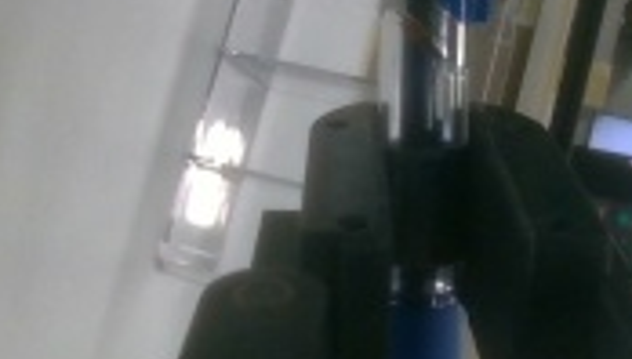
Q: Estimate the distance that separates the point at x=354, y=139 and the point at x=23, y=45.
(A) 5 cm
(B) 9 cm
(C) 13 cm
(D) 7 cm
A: C
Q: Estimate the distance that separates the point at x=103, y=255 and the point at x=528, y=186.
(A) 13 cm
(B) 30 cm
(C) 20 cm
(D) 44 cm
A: C
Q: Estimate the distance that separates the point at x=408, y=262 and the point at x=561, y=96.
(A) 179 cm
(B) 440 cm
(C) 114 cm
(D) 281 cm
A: C
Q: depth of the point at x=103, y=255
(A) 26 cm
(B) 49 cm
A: A
